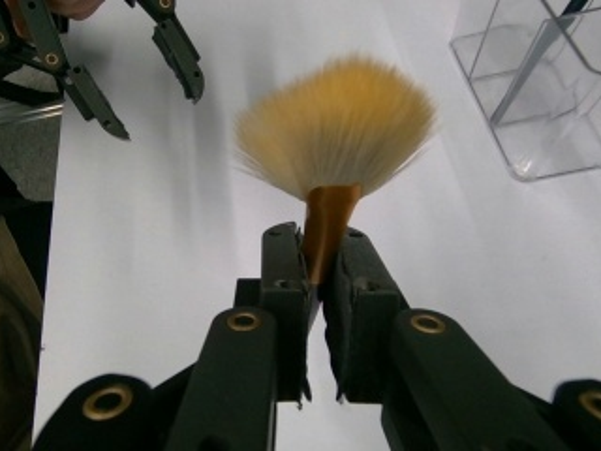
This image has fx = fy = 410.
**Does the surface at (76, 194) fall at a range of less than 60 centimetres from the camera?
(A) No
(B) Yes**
(B) Yes

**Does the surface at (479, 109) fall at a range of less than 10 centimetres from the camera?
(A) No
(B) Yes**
(A) No

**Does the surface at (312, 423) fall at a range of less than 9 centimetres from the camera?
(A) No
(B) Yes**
(A) No

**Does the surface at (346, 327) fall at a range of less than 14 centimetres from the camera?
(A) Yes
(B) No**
(A) Yes

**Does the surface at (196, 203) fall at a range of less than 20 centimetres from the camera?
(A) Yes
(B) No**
(B) No

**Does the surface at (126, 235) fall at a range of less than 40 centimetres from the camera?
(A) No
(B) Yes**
(B) Yes

